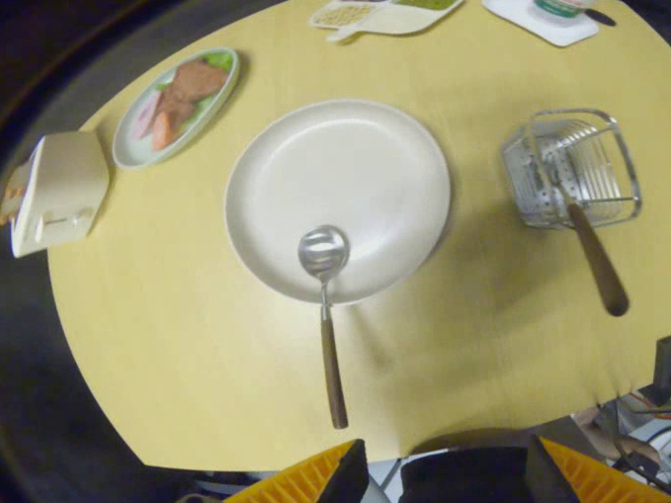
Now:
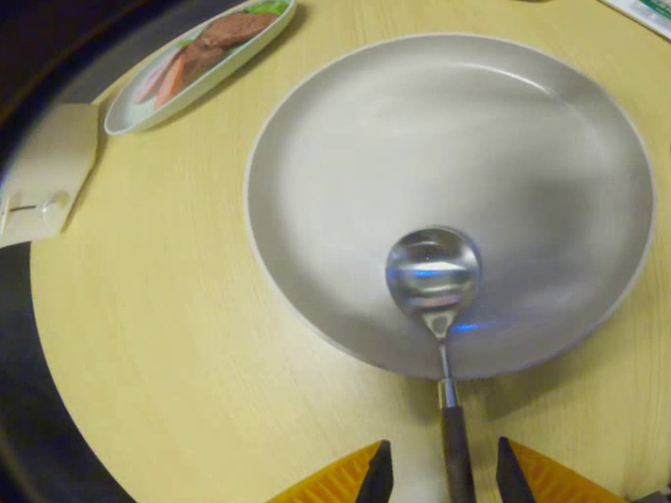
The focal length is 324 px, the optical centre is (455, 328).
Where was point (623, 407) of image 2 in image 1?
[464, 336]
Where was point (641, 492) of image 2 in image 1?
[512, 416]
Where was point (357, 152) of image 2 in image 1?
[284, 185]
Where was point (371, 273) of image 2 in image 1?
[293, 253]
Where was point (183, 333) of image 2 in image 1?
[189, 296]
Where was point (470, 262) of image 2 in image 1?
[339, 243]
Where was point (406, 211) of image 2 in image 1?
[314, 216]
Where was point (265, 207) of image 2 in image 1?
[237, 220]
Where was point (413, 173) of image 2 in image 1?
[314, 195]
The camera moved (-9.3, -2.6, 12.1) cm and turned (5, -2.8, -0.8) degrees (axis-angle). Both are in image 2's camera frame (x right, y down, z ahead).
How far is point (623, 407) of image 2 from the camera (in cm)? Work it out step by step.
Same point in image 1: (464, 336)
Lens distortion: too large to triangulate
Depth ~ 20.0 cm
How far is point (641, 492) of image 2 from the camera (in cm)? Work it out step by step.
Same point in image 1: (512, 416)
Lens distortion: too large to triangulate
Depth ~ 23.1 cm
